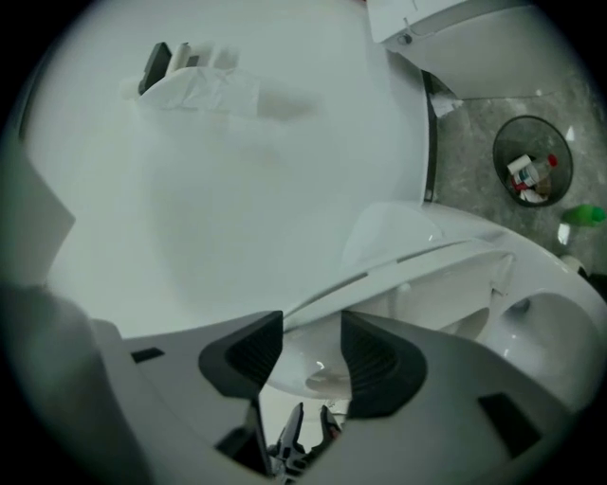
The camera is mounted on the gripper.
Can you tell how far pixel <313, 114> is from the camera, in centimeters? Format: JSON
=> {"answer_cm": 33.3}
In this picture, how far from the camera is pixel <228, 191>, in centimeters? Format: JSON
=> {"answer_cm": 34.1}
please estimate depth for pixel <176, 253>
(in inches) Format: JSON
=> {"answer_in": 13.4}
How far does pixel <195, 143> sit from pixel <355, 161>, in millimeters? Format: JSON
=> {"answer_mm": 454}
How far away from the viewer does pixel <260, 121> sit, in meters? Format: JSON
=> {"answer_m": 0.302}
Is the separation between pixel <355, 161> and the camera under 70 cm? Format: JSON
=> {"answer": true}
